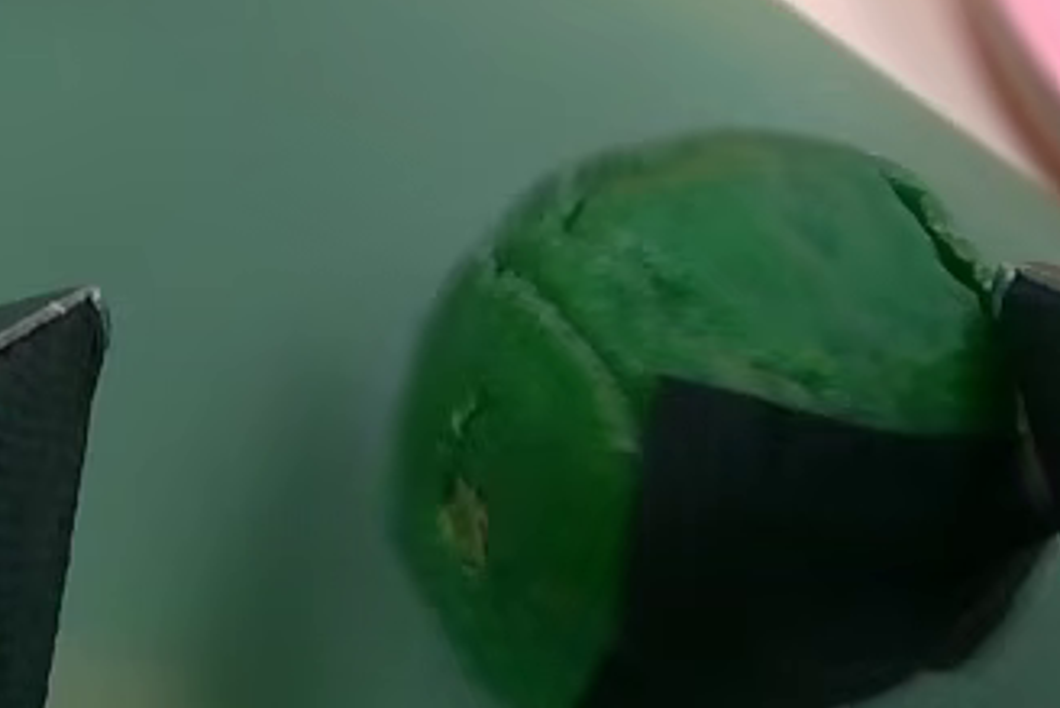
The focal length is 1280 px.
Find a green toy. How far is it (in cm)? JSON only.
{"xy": [783, 269], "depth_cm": 10.2}
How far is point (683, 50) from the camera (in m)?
0.199
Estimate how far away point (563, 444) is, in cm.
9.6
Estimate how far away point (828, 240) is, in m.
0.104
